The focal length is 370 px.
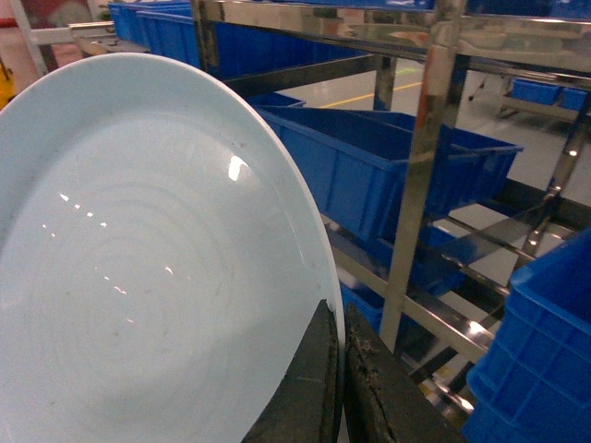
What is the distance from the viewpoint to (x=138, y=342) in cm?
13.0

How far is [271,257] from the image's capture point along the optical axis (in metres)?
0.11

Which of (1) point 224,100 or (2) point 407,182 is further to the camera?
(2) point 407,182

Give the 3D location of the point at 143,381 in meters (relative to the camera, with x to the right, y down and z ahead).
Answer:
(-0.054, 0.053, 0.128)

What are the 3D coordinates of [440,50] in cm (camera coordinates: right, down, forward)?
(16.3, -20.8, 42.5)

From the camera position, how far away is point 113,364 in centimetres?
13.4

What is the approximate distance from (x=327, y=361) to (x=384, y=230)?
0.69 m

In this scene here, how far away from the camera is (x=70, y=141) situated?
0.479ft

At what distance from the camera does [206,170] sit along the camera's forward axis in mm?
124

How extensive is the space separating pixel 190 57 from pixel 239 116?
43.70 inches

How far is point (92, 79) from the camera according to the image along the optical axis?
129 mm

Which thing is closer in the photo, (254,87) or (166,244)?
(166,244)

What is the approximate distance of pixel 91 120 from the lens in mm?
141

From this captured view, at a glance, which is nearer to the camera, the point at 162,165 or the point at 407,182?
the point at 162,165

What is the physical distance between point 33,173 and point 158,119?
0.06 meters

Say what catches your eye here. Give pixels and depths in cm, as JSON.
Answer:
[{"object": "blue tray", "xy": [365, 185], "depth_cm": 69.9}]

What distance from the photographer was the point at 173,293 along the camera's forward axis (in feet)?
0.42

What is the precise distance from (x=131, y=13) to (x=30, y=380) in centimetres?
195.1
